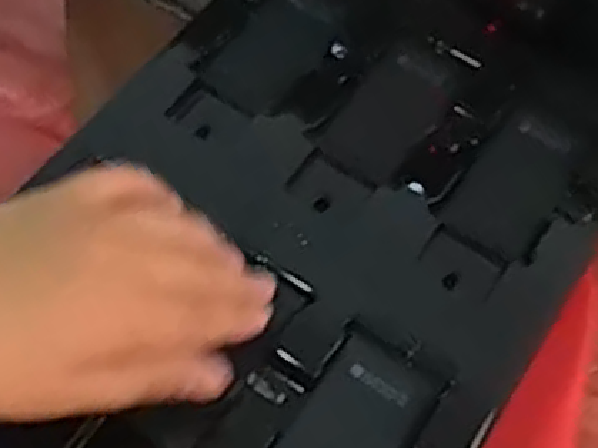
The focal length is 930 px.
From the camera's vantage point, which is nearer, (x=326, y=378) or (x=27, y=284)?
(x=27, y=284)

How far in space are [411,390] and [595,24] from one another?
0.219 m

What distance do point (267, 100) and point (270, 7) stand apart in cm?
6.2

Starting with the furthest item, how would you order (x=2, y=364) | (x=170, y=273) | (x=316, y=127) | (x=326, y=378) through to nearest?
(x=316, y=127) → (x=326, y=378) → (x=170, y=273) → (x=2, y=364)

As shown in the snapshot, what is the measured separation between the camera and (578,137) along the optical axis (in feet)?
1.505

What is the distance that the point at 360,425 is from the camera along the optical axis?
0.382m

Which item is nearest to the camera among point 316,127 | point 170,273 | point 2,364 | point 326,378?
point 2,364

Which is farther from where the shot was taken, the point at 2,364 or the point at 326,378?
the point at 326,378

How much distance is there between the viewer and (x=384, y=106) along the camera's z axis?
464mm

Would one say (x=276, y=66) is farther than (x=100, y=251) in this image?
Yes

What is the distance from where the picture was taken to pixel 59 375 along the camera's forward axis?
312 mm

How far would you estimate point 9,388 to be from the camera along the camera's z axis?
0.309 m

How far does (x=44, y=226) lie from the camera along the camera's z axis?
1.034 feet

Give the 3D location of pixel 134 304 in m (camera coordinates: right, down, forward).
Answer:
(-0.057, 0.028, 0.323)

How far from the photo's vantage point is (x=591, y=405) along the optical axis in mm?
1065

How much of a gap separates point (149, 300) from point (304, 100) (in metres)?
0.170

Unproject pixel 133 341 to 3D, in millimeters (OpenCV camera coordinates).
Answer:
(-56, 40, 320)

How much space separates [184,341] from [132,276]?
30 mm

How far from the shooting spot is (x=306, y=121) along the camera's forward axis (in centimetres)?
45.5

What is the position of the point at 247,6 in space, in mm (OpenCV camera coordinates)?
(-27, -114, 487)

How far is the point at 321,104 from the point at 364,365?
0.138 metres

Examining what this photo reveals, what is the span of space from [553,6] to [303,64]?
13.6cm

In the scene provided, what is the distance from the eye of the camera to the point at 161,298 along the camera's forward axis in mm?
331
